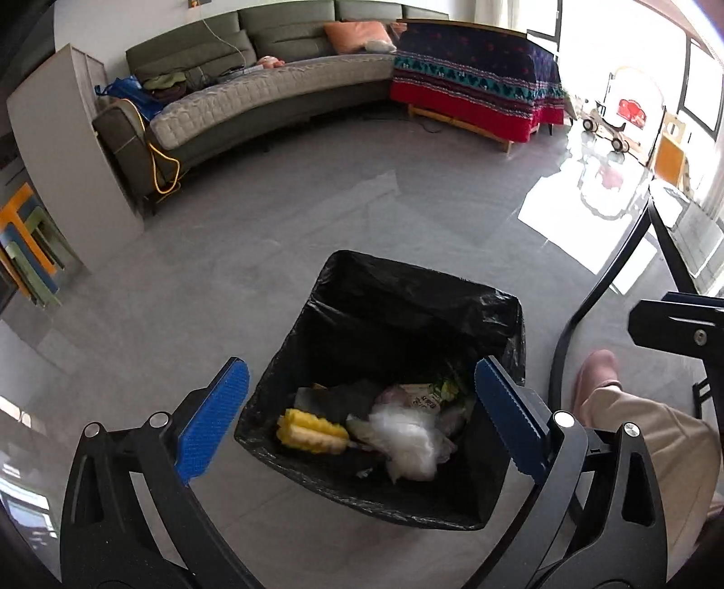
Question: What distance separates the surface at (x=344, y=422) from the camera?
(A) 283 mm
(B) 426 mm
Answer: (B) 426 mm

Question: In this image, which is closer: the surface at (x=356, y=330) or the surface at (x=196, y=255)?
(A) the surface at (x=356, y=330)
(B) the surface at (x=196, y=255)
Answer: (A) the surface at (x=356, y=330)

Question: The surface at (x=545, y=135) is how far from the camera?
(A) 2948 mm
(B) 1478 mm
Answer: (B) 1478 mm

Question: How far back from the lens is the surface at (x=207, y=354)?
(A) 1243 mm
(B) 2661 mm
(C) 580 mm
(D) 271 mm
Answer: (C) 580 mm

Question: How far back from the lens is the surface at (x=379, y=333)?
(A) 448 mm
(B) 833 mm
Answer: (A) 448 mm

